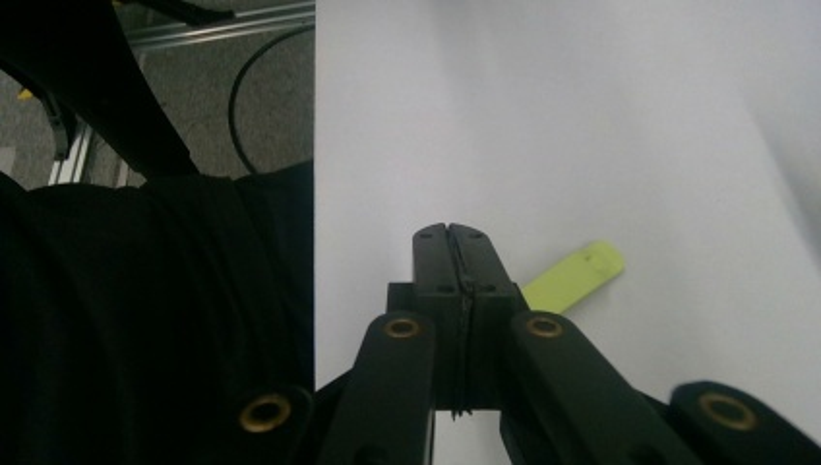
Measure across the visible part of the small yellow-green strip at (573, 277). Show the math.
Actual span ≈ 1.3 cm
Edges: (562, 261), (586, 296)
Span in the image = sqrt((586 - 562)^2 + (296 - 261)^2) = 42 px
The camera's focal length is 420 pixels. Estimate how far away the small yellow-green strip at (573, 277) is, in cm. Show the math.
Distance from the camera = focal length * actual span / span in the image = 420 * 1.3 / 42 = 13.0 cm
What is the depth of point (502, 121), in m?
0.17
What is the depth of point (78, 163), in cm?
110.4
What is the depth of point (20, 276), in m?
0.17
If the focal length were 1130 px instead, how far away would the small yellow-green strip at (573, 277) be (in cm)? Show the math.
Distance from the camera = focal length * actual span / span in the image = 1130 * 1.3 / 42 = 35.0 cm
